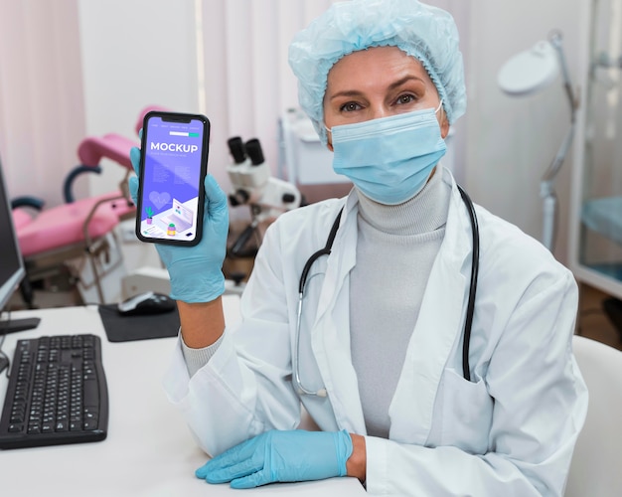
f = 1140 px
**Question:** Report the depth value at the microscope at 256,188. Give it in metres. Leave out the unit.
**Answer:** 2.22

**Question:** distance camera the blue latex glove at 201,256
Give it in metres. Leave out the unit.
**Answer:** 1.36

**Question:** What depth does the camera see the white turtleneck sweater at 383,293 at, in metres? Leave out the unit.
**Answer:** 1.51

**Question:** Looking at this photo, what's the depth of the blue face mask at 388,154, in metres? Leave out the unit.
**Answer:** 1.46

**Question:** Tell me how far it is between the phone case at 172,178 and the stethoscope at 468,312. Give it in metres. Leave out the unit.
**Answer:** 0.41

